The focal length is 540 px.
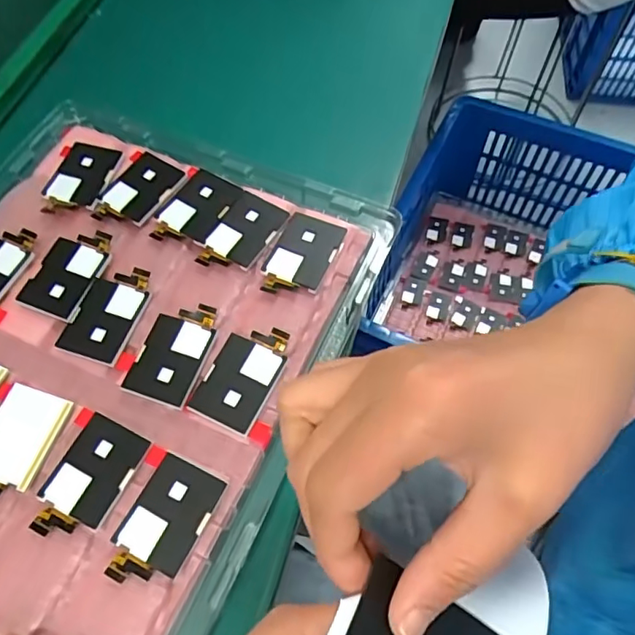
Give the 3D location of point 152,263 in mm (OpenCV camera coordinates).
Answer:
(-97, -32, 319)

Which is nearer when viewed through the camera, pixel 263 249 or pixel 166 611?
pixel 166 611

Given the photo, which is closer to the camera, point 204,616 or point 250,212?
point 204,616

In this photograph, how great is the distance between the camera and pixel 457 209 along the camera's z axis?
0.934 metres

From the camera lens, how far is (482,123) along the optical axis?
88.7 centimetres

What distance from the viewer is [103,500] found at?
25.5 centimetres

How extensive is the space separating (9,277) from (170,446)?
0.471 feet

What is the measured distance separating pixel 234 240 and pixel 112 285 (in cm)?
7.5

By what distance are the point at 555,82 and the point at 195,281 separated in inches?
48.59

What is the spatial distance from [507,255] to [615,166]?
8.14 inches

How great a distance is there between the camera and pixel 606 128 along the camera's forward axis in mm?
1379

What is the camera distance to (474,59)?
153.7 centimetres

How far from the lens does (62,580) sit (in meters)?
0.246

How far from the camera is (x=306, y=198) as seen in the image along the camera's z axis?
0.358 metres

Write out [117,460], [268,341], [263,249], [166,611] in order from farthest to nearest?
[263,249] → [268,341] → [117,460] → [166,611]

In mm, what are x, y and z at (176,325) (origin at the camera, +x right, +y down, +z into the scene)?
(-77, 4, 298)

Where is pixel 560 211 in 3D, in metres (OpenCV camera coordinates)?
(0.430, -0.188, 0.959)

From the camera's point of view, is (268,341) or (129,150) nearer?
(268,341)

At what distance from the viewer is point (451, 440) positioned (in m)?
0.164

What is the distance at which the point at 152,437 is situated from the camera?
0.901 ft

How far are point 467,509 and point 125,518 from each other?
0.533 ft

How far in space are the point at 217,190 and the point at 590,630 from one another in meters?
0.346

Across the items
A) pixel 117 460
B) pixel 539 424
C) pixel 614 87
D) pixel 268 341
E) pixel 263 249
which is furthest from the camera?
pixel 614 87
